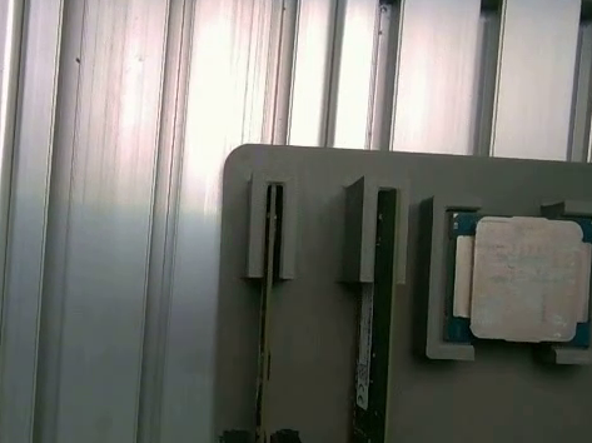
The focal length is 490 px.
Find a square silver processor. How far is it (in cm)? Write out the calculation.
Pixel: (531, 263)
Opposite edges: (459, 275), (588, 283)
Span in the image = √((588 − 459)² + (283 − 275)²) = 129 px
Real span ≈ 4.6 cm
Distance from the camera = focal length × real span ÷ span in the image = 490 × 4.6 ÷ 129 = 17.5 cm
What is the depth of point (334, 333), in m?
0.181
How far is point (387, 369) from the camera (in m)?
0.157
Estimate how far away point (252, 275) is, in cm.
16.4
